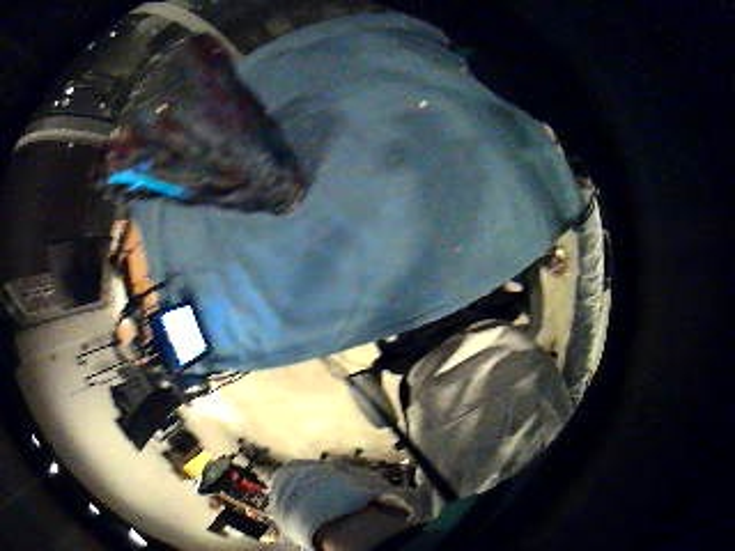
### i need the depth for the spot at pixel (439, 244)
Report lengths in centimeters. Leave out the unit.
20.3

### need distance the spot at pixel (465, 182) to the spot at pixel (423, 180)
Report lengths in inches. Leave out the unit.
2.7

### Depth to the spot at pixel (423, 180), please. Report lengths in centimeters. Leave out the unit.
19.6

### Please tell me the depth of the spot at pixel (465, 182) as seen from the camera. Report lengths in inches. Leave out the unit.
7.1

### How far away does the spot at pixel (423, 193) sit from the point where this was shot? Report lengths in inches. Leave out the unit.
7.8

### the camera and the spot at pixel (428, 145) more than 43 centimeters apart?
no

